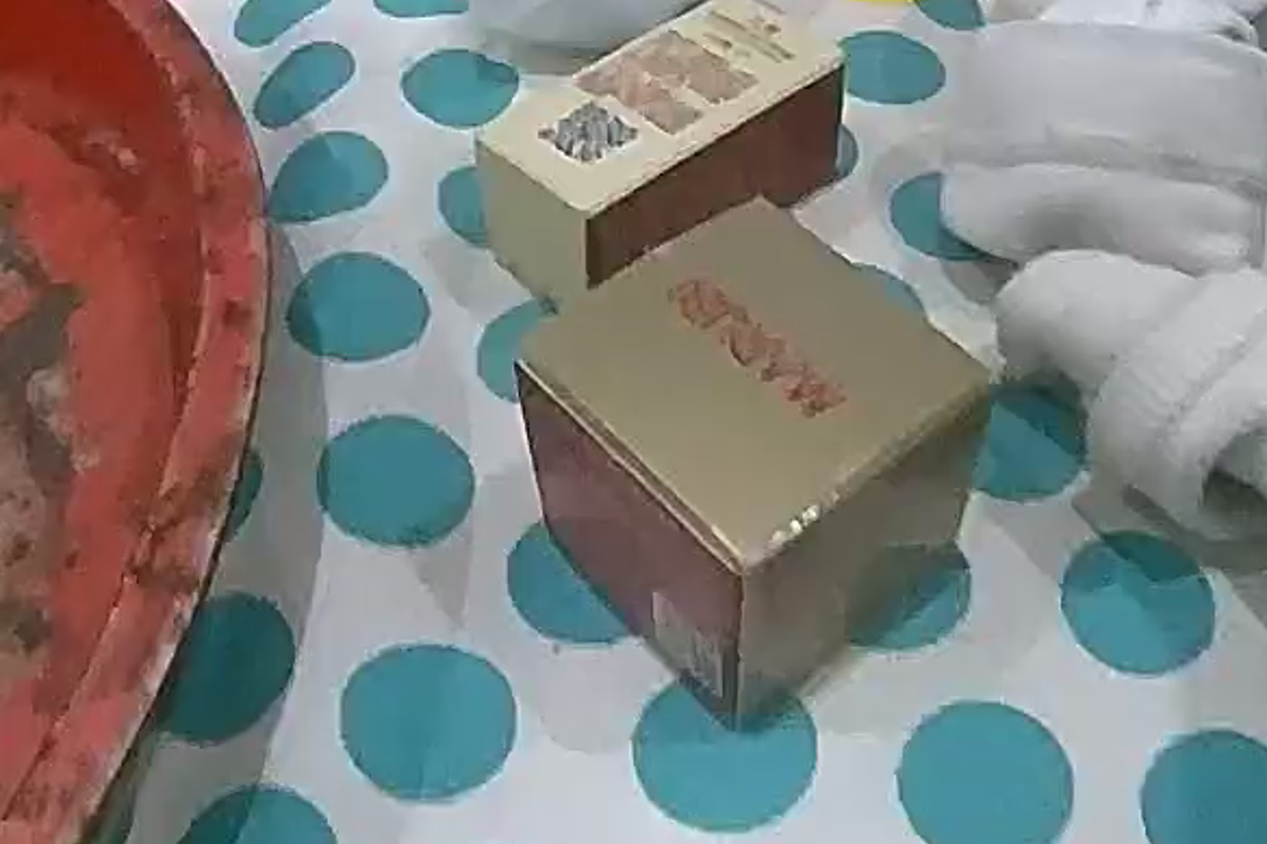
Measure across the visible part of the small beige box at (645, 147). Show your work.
Real size ≈ 6.8 cm
Opposite edges: (484, 220), (840, 60)
Size in pixels = √((840 − 484)² + (220 − 60)²) = 390 px
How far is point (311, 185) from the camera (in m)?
0.252
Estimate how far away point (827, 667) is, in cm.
18.4
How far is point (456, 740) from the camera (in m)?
0.183
